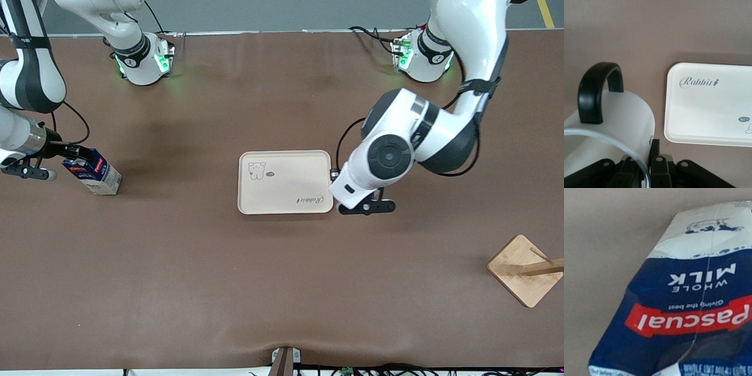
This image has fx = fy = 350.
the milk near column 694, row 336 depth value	142 mm
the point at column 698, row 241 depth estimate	214 mm
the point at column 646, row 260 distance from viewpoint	208 mm
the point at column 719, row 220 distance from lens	239 mm
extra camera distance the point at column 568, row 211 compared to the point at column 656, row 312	162 mm
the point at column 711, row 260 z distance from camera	194 mm
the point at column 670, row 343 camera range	141 mm
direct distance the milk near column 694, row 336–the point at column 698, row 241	86 mm
